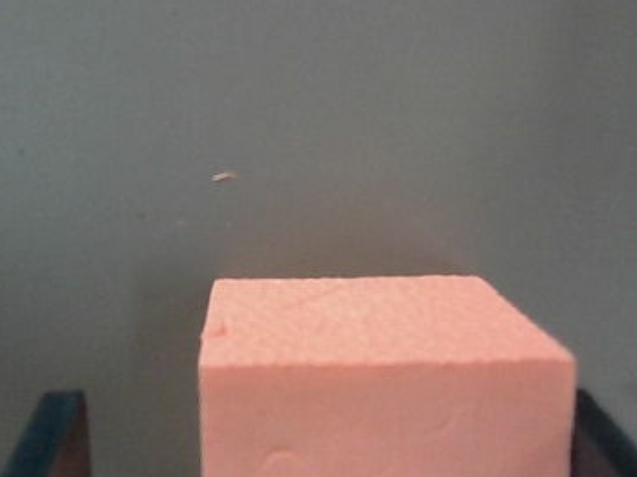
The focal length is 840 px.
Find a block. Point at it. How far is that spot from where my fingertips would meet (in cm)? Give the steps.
Where the fingertips would meet: at (312, 421), depth: about 15.9 cm
Block: at (387, 417), depth: about 12.7 cm
Forward = object depth - fingertip depth = 12.7 - 15.9 = -3.2 cm
Right of the fingertips: about 0.9 cm
Down from the fingertips: about -0.8 cm
Distance = sqrt(forward^2 + right^2 + down^2) = sqrt((-3.2)^2 + 0.9^2 + (-0.8)^2) = 3.4 cm
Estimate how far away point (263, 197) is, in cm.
18.5
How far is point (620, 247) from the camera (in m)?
0.187
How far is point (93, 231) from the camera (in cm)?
18.6
